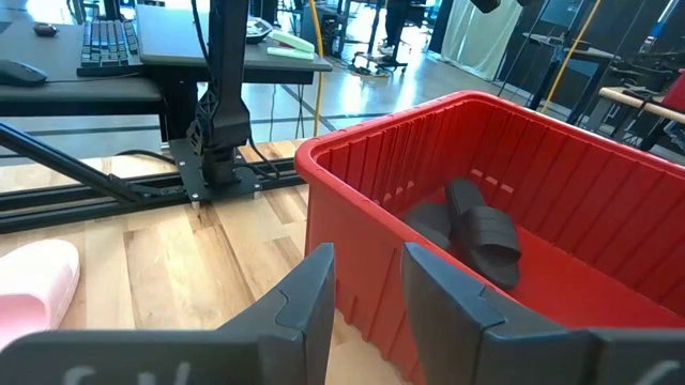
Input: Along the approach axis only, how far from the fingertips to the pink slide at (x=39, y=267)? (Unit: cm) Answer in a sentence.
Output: The along-axis distance from the fingertips to the pink slide at (x=39, y=267) works out to 22.8 cm.
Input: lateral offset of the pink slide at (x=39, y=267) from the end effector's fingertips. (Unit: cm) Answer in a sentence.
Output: The side-to-side move that centers the gripper on the pink slide at (x=39, y=267) is 34.3 cm left.
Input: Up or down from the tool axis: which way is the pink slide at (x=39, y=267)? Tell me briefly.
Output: It's down.
